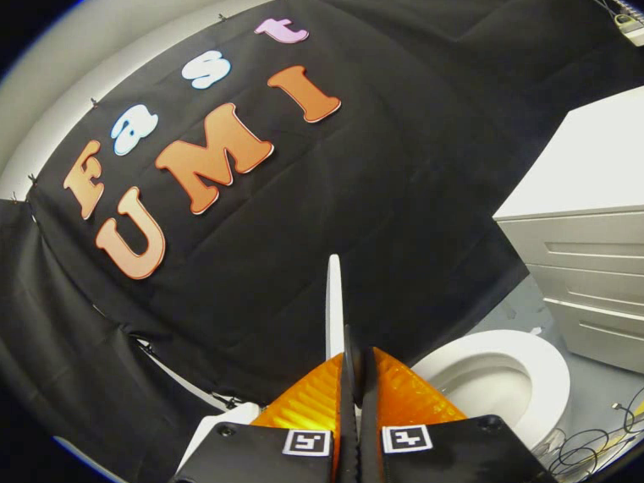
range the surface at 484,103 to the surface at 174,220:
146cm.
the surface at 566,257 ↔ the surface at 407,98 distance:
97cm.
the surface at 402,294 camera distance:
106cm.
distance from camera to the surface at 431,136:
101cm.
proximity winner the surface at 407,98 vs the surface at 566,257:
The surface at 566,257.
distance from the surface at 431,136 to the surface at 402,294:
76cm.
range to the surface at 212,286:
97cm.
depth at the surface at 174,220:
93cm.
